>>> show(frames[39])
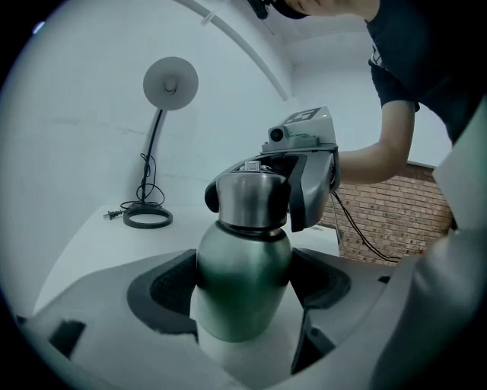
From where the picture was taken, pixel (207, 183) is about 0.618 m away.
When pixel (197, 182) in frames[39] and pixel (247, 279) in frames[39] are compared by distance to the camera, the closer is pixel (247, 279) in frames[39].
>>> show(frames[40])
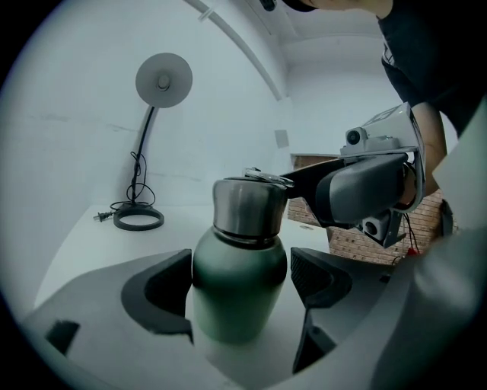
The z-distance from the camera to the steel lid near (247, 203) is 0.077 m.
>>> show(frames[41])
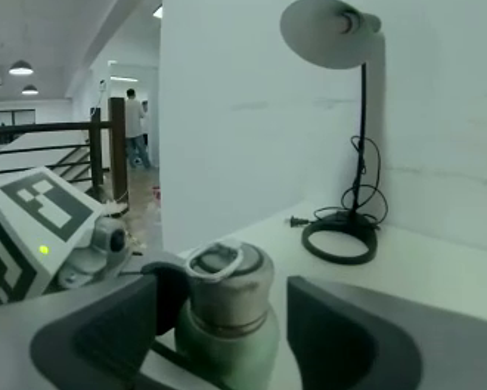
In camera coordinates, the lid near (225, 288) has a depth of 0.111 m.
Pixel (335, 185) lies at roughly 0.590 m from the camera.
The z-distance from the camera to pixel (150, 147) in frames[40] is 0.382 m.
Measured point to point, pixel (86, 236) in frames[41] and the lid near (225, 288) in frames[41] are 0.097 m apart.
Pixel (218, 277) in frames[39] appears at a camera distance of 0.072 m.
